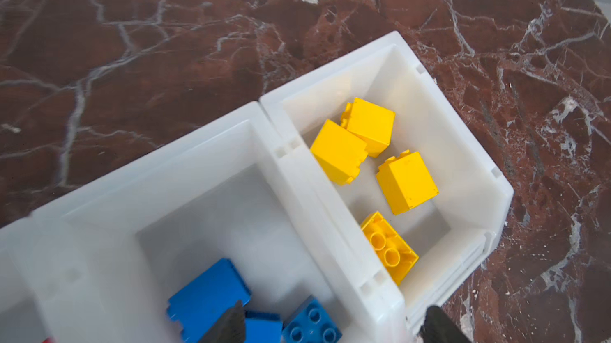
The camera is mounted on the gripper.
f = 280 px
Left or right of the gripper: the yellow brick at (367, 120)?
For the yellow brick at (367, 120), it's right.
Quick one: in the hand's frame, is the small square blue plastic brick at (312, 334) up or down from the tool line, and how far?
The up/down move of the end effector in its own frame that lines it up with the small square blue plastic brick at (312, 334) is 0.097 m down.
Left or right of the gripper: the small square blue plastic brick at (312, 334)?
For the small square blue plastic brick at (312, 334), it's left.
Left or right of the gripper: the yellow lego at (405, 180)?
For the yellow lego at (405, 180), it's right.
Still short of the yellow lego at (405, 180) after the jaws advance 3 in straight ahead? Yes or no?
Yes.
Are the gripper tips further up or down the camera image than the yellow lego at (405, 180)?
The gripper tips are further down in the camera image.
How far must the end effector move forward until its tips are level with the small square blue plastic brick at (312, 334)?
Roughly 0.061 m.
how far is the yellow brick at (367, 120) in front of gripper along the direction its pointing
Approx. 0.166 m.
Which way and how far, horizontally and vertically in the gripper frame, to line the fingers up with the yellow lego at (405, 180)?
In the tool frame, pointing the fingers straight at the yellow lego at (405, 180) calls for a shift of 0.061 m right and 0.026 m down.
